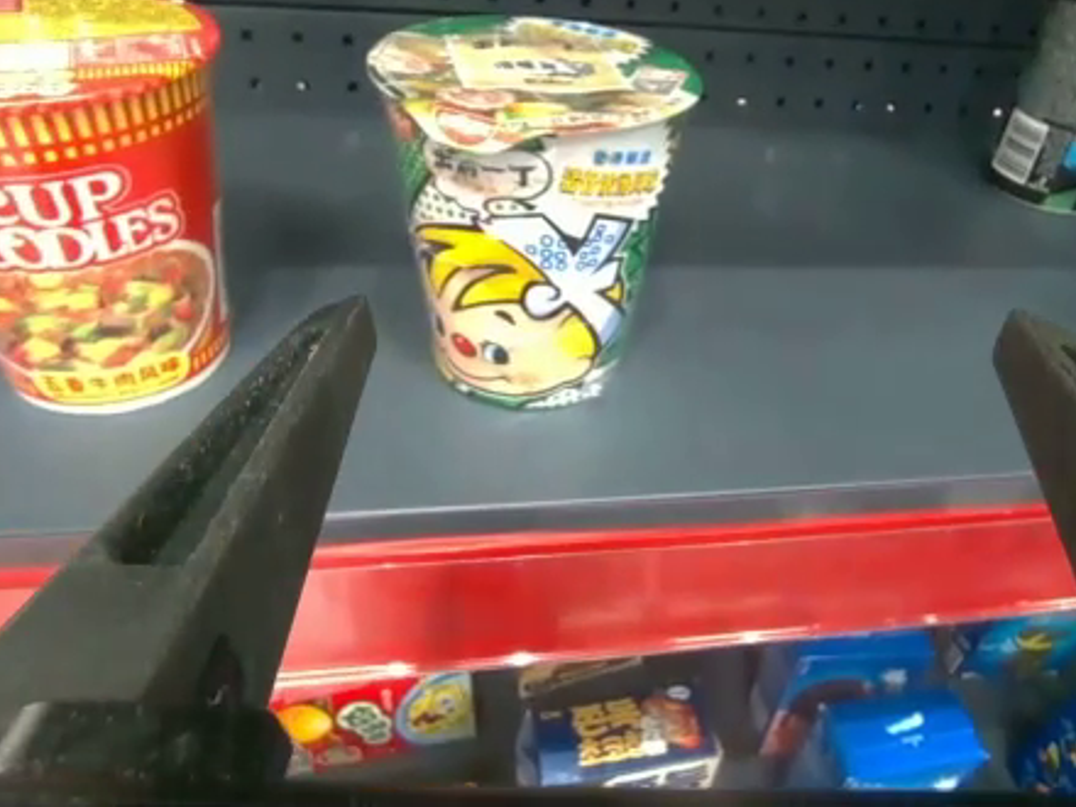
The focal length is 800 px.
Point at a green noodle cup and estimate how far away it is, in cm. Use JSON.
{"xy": [536, 206], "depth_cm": 20.9}
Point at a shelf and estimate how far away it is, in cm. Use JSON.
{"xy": [820, 392], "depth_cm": 29.0}
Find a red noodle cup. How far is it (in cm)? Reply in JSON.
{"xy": [59, 196], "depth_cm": 19.1}
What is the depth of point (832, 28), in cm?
45.9
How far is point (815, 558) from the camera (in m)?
0.251
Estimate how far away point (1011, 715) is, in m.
0.645
